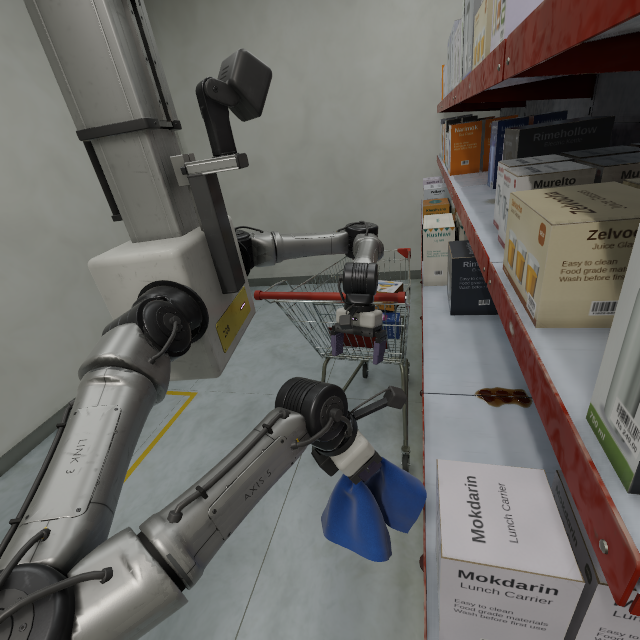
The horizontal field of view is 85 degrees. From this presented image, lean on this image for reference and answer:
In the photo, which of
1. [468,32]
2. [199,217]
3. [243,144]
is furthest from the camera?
[243,144]

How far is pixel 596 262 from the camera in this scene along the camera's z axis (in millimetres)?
440

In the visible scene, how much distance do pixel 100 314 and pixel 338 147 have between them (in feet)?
8.476

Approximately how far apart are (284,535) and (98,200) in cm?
276.7

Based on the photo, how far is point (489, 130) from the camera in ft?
5.793

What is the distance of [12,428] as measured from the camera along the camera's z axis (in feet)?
7.065

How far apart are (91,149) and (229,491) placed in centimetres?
67.2

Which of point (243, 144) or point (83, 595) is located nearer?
point (83, 595)

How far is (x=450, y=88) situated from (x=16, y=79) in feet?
8.713

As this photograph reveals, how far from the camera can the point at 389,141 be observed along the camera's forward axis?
3.215m

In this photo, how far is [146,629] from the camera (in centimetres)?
28.5

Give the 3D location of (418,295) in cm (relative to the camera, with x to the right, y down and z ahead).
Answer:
(96.9, -24.1, 341.0)

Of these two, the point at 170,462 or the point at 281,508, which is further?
the point at 170,462

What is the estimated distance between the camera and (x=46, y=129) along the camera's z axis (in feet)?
7.783

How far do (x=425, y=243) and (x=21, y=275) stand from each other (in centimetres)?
246.9

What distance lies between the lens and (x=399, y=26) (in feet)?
9.198

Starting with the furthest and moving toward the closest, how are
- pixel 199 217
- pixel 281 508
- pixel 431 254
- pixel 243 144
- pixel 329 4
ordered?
pixel 243 144 > pixel 329 4 > pixel 281 508 > pixel 431 254 > pixel 199 217

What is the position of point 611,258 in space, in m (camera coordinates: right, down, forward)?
(0.365, -0.077, 0.434)

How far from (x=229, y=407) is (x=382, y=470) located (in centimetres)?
193.6

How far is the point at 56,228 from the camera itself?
242.9 cm

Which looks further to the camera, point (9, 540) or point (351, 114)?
point (351, 114)

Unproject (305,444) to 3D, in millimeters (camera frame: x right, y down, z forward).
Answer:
(-17, 144, 401)

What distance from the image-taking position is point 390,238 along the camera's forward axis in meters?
3.644
